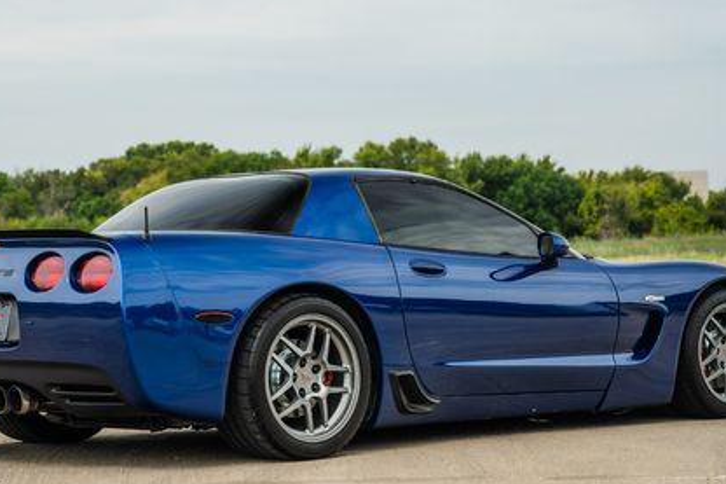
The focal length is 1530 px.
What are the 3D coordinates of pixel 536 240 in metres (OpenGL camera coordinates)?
(0.89, 0.01, -7.90)

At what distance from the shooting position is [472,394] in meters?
7.39

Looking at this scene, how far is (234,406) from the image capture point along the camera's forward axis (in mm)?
6566

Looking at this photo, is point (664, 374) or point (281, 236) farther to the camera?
point (664, 374)

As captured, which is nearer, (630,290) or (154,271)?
(154,271)

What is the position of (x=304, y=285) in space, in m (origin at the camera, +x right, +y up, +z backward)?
(-0.26, -0.19, -6.73)

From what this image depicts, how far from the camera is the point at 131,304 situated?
6.22 metres

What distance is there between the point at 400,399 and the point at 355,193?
1012 mm

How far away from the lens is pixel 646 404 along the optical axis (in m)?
8.28

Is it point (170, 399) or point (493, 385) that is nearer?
point (170, 399)

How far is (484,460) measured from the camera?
22.7ft

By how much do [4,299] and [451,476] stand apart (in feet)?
6.76

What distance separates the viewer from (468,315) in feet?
24.1

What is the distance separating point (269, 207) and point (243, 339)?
77 centimetres

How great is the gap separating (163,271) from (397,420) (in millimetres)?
1450

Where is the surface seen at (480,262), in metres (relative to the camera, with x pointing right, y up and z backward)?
(0.58, -0.10, -7.54)

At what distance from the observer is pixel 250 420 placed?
6.57m

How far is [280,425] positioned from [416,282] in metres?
1.01

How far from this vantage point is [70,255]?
6.43 metres

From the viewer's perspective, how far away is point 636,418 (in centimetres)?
867

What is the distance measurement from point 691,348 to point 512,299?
54.2 inches
